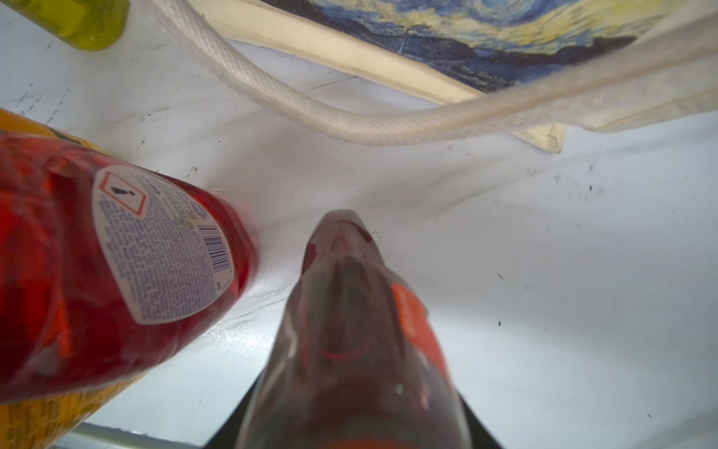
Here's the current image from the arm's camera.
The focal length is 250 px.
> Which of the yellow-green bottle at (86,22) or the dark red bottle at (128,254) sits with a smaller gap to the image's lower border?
The dark red bottle.
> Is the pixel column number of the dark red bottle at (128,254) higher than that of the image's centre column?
No.
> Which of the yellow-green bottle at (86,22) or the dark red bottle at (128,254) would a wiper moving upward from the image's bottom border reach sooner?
The dark red bottle.
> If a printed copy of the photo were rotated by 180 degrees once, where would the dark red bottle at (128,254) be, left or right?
Right.
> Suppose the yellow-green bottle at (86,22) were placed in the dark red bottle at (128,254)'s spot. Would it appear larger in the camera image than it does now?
Yes.
